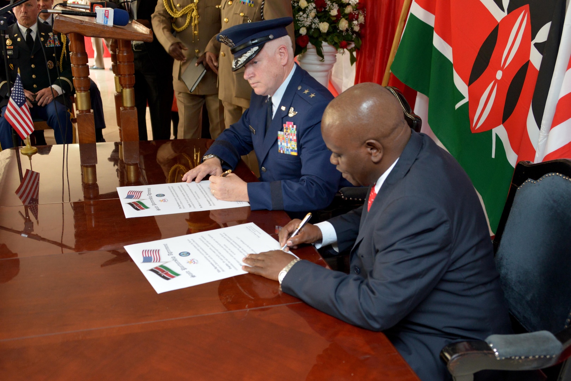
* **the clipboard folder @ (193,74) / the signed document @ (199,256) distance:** 1.91 m
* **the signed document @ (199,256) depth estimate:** 1.84 m
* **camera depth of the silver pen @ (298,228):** 1.91 m
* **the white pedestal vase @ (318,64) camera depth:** 3.62 m
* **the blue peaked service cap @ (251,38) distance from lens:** 2.30 m
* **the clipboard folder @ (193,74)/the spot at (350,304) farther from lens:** the clipboard folder @ (193,74)
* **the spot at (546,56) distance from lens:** 2.29 m
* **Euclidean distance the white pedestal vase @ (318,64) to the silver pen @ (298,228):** 1.87 m
